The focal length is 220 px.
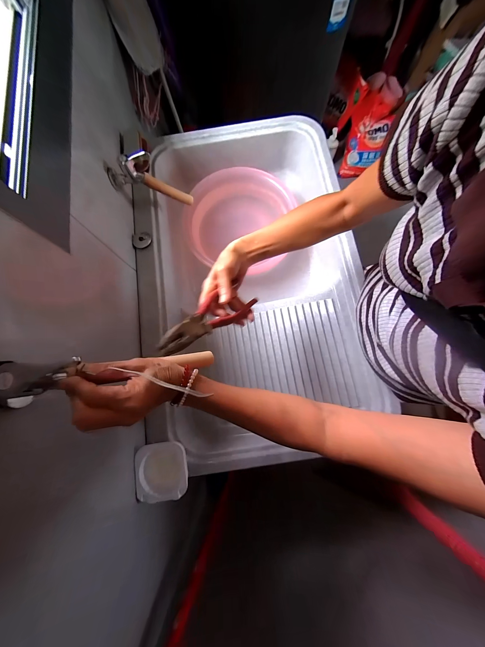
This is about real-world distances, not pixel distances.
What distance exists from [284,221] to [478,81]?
24.2 cm

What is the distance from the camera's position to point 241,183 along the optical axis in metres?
0.71

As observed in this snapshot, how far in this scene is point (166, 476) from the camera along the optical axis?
1.394 ft

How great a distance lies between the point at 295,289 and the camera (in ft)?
2.33

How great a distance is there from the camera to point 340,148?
155.7cm

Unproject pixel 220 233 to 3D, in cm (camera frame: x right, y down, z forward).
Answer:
(-7.6, -31.7, 75.9)

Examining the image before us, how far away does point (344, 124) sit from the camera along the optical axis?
4.541 ft

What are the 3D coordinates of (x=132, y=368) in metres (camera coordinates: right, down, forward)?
(-0.121, 0.049, 0.238)

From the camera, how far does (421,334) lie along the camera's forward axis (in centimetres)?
24.3

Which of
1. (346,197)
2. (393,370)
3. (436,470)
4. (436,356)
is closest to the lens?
(436,470)

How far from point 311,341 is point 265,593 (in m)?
0.60

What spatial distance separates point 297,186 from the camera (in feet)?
2.66

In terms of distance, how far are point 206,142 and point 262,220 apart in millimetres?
273

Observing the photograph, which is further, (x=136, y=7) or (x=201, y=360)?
(x=136, y=7)

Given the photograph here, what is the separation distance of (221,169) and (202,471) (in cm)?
83.0

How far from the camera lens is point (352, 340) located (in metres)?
0.52

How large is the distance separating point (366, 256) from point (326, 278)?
0.870ft

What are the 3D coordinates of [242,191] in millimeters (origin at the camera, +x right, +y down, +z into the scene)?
(-2, -440, 720)

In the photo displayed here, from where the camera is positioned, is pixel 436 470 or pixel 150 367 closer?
pixel 436 470

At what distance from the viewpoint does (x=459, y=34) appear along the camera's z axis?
1079mm

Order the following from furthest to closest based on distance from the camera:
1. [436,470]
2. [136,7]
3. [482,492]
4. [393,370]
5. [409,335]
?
[136,7]
[393,370]
[409,335]
[436,470]
[482,492]

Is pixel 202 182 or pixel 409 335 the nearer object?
pixel 409 335

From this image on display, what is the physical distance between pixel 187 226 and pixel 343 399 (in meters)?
0.69
